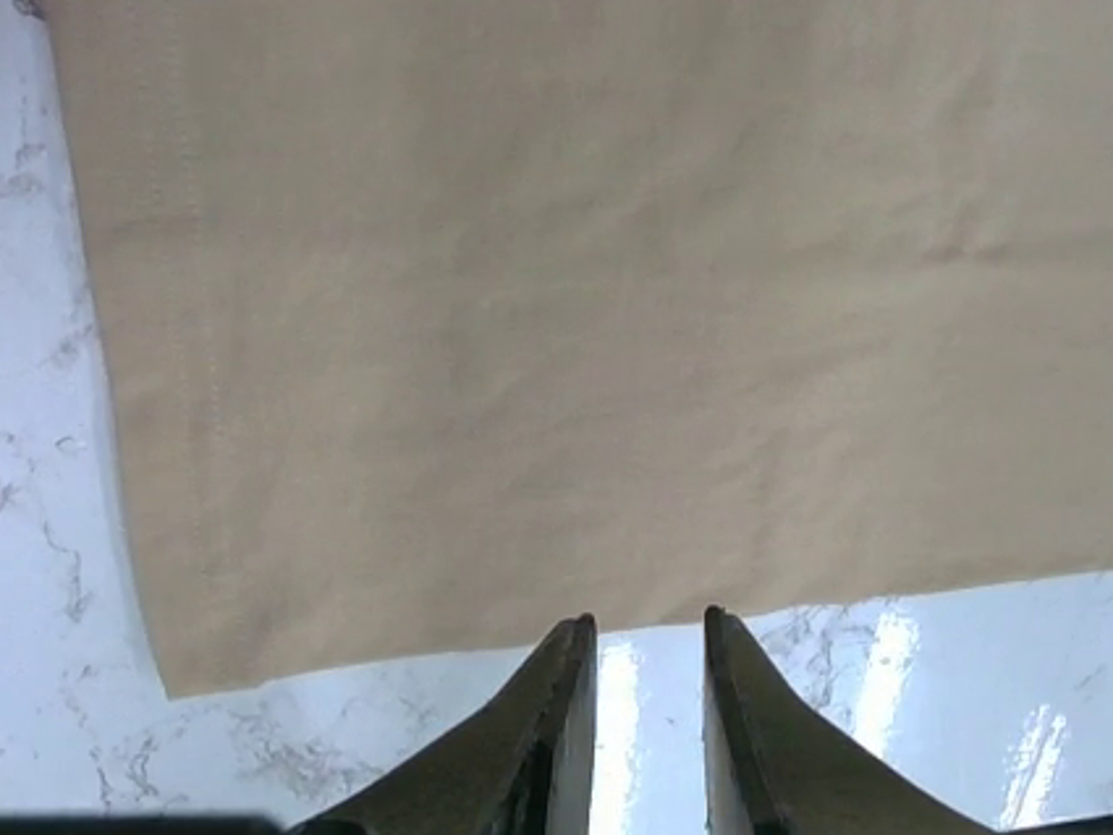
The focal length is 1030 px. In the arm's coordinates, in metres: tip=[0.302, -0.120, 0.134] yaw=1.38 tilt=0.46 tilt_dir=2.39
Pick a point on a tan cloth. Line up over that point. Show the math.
Tan cloth: at (632, 252)
Going straight down, the gripper lands at: (520, 357)
Offset right in the image: about 0.029 m
Offset up in the image: about 0.024 m
Image right, in the arm's axes = (cos(yaw), sin(yaw)) = (cos(1.38), sin(1.38)) = (0.190, 0.982)
Image up, in the arm's axes = (-sin(yaw), cos(yaw)) = (-0.982, 0.190)
Move = offset right * image right + offset up * image up = 0.029 * (0.190, 0.982) + 0.024 * (-0.982, 0.190) = (-0.018, 0.033) m
Goal = tip + move = (0.302, -0.120) + (-0.018, 0.033) = (0.284, -0.087) m
Distance to move = sqrt((-0.018)^2 + 0.033^2) = 0.038 m
Lined up before the move (within 0.02 m)? 0.038 >= 0.02, so no
